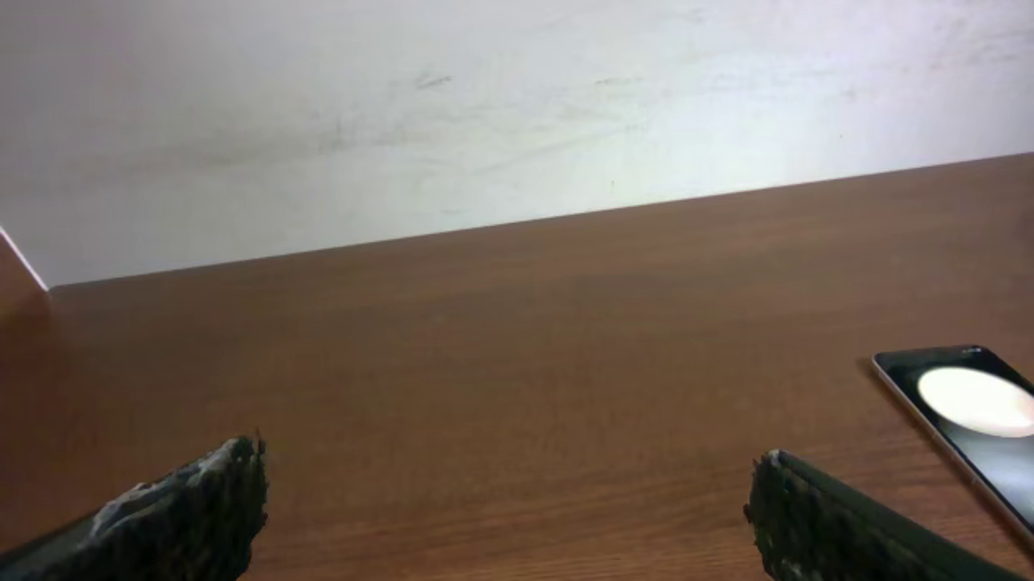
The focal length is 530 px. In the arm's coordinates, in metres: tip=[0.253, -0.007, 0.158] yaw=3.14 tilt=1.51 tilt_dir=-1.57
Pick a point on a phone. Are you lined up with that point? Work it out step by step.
Phone: at (966, 396)
Spot straight below the gripper: below the image
Error right in the image ≈ 0.247 m
Error up in the image ≈ 0.171 m
Image right, in the arm's axes = (cos(yaw), sin(yaw)) = (cos(3.14), sin(3.14)) = (-1.000, 0.002)
Image up, in the arm's axes = (-sin(yaw), cos(yaw)) = (-0.002, -1.000)
Move = error right × image right + error up × image up = 0.247 × (-1.000, 0.002) + 0.171 × (-0.002, -1.000) = (-0.247, -0.171) m
Goal = tip + move = (0.253, -0.007) + (-0.247, -0.171) = (0.006, -0.178) m
Length of the move = √((-0.247)² + (-0.171)²) = 0.300 m
Lined up (within 0.02 m)? 0.300 ≥ 0.02, so no
